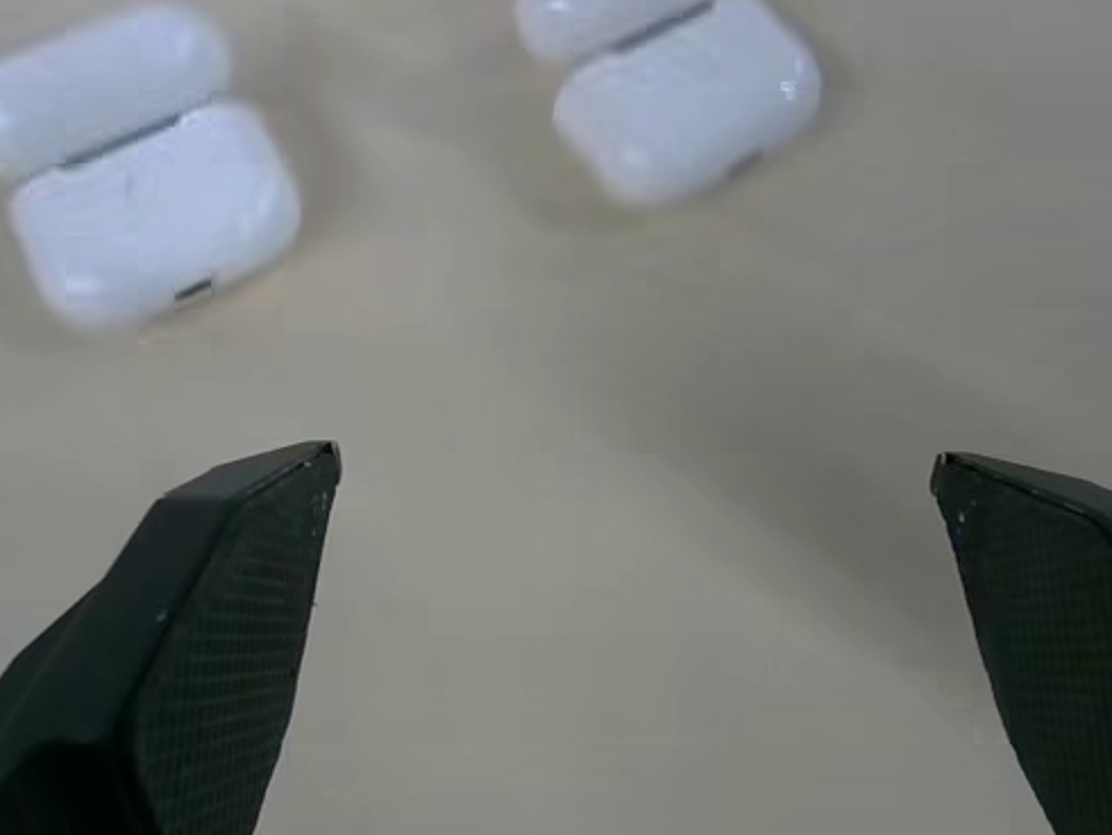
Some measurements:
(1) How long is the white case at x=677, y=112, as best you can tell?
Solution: about 5.2 centimeters
